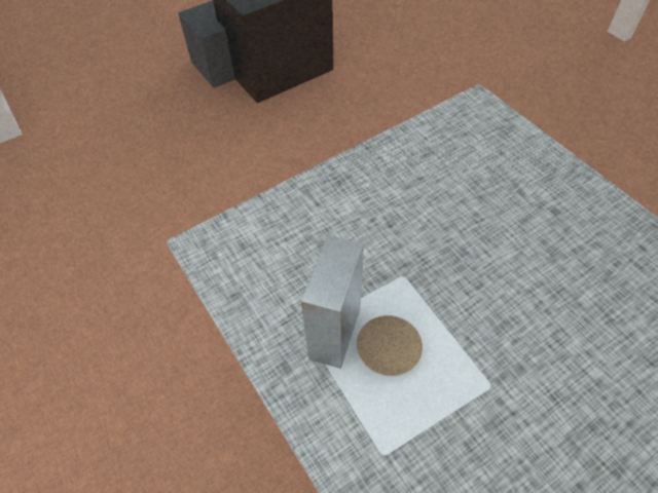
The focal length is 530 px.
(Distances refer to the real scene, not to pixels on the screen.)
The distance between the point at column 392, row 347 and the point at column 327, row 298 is 0.265 m.
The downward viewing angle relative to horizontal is 55 degrees.
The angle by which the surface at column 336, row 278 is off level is 0 degrees.
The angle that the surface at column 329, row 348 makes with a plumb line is 0 degrees.
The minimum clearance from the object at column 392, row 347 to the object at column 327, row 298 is 0.013 m.
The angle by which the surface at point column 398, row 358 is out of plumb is 90 degrees.
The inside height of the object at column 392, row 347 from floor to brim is 0.009 m.
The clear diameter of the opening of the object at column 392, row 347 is 0.124 m.
